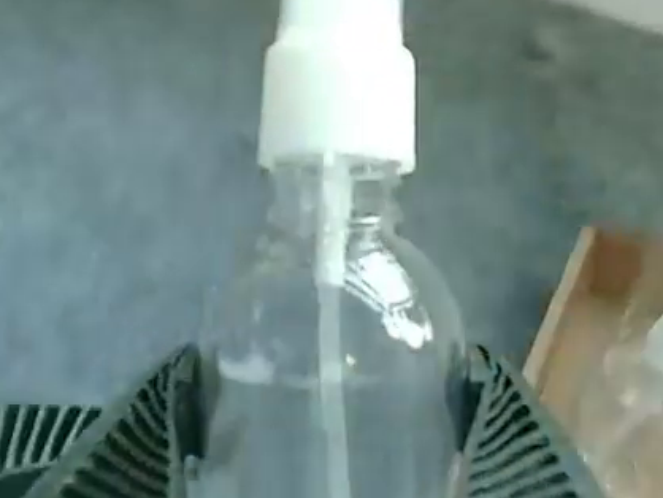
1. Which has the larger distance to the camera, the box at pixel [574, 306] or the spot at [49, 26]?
the spot at [49, 26]
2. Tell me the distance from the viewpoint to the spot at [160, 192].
around 38.3 centimeters
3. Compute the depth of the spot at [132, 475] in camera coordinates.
around 9.2 centimeters
